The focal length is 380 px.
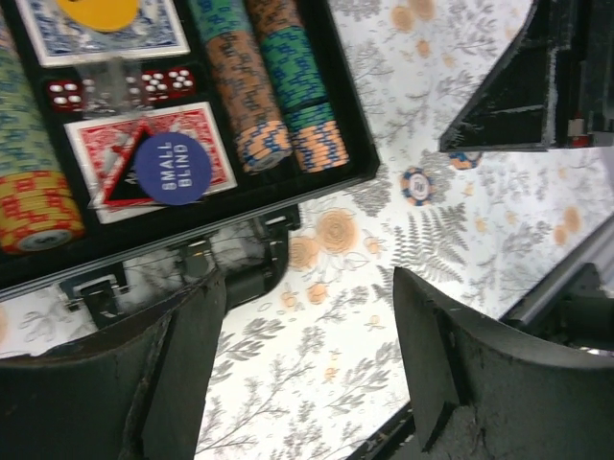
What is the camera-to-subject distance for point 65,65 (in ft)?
0.755

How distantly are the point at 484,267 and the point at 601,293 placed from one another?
0.229 m

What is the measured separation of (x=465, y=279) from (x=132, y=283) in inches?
13.03

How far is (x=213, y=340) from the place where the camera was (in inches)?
5.23

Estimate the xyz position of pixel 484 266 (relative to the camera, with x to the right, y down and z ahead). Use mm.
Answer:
(197, 41, 428)

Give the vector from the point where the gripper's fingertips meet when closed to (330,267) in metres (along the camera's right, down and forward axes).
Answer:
(0.018, 0.013, 0.184)

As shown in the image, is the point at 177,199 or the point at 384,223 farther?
the point at 384,223

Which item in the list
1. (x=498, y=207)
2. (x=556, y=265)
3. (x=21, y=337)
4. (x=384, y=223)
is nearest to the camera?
(x=21, y=337)

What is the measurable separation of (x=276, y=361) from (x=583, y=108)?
0.265 meters

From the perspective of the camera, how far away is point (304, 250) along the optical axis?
1.058 feet

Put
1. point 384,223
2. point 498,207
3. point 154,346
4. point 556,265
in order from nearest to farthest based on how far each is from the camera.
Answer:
point 154,346, point 384,223, point 498,207, point 556,265

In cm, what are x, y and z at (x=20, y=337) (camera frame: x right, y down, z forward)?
(-17.8, 6.5, 22.7)

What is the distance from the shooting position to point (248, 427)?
28.6cm

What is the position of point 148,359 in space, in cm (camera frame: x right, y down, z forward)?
(-3.6, 2.8, 8.1)

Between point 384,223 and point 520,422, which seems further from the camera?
point 384,223

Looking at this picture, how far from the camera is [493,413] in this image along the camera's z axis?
0.069m

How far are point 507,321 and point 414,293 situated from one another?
38.4cm

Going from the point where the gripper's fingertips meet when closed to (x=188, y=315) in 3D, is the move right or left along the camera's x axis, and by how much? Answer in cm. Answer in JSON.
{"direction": "left", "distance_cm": 3.3}

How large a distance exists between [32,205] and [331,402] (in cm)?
26.1

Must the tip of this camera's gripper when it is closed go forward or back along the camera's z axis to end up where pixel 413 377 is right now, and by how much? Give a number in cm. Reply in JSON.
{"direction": "back", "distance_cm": 2.8}

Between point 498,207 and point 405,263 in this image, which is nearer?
point 405,263

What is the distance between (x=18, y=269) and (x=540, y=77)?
1.020 ft

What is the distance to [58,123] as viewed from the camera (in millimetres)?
225

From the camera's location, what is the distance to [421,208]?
391 mm

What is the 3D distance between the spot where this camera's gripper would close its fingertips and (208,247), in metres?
0.113

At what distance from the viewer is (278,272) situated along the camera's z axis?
286 millimetres

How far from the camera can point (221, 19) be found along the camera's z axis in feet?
0.849
